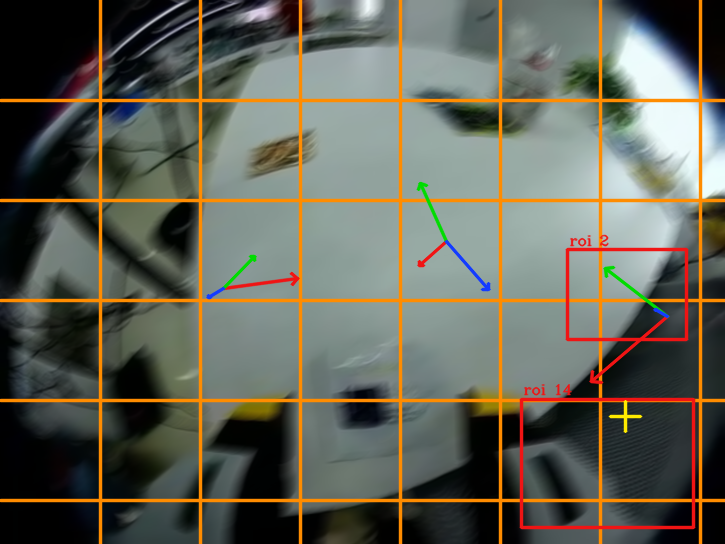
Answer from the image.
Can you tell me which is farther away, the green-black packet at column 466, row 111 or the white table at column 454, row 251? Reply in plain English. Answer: The green-black packet, by depth.
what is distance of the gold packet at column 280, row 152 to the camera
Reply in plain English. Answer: Somewhere near 20.3 cm.
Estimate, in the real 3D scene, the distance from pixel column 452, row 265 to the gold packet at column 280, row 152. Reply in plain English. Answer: approx 19.8 cm
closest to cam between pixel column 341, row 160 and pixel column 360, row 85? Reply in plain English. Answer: Pixel column 341, row 160 is the nearer one.
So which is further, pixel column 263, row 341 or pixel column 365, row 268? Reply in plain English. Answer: Pixel column 365, row 268 is further away.
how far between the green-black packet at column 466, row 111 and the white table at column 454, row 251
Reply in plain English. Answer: About 25.9 cm, straight-line.
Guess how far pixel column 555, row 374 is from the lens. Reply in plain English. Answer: Its depth is about 11.8 cm.
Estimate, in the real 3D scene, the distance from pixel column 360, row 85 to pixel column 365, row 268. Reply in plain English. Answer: Around 35.7 cm, point to point.
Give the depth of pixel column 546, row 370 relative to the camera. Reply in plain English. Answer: I'd say 12.0 cm.
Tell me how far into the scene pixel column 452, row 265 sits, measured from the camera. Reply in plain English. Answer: The depth is 15.0 cm.
